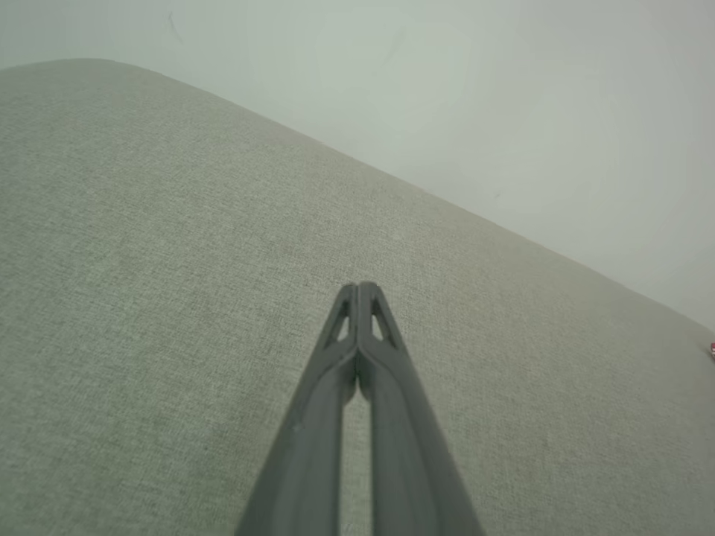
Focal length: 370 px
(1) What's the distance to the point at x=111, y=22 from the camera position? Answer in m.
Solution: Approx. 0.540 meters.
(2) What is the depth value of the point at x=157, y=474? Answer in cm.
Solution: Approx. 13.5 centimeters.
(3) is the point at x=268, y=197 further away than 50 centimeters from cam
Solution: Nope.
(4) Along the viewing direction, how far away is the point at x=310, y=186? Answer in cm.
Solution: Approx. 32.6 centimeters.
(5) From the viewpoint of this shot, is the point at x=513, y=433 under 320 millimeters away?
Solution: Yep.
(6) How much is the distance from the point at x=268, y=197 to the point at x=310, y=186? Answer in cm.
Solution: Approx. 5.4 centimeters.
